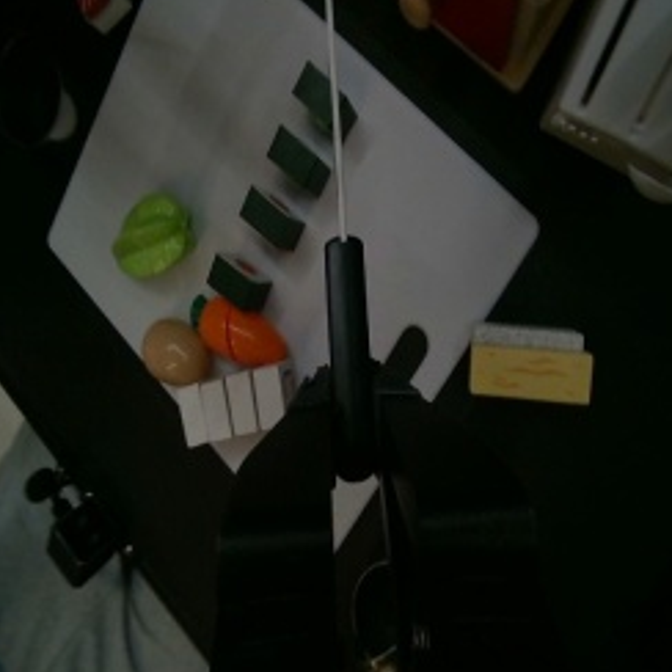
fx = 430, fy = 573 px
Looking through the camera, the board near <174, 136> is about 14.8 in away.
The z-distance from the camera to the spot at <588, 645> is 12.5 in.
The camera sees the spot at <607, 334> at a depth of 11.9 in.
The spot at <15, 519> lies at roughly 23.7 in from the camera.
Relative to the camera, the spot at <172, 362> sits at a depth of 13.6 in.
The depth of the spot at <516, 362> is 11.3 in.
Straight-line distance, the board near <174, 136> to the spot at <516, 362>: 12.2 in.
